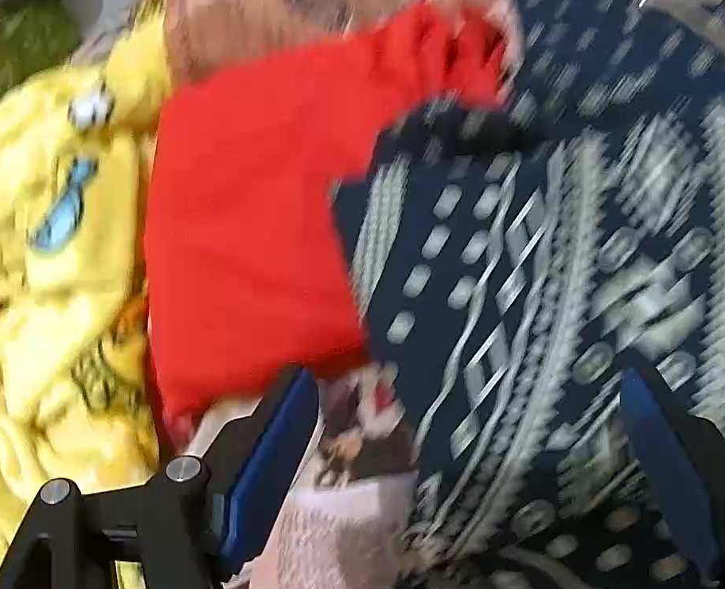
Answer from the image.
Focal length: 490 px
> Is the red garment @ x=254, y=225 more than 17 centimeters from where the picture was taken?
yes
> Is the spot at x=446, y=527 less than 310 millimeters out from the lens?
yes
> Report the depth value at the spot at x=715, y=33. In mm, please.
roughly 167 millimeters
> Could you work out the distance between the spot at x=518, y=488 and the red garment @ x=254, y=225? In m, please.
roughly 0.194 meters
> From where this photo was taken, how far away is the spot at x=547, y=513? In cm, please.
roughly 14.9 centimeters
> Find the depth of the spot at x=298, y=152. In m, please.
roughly 0.290 meters
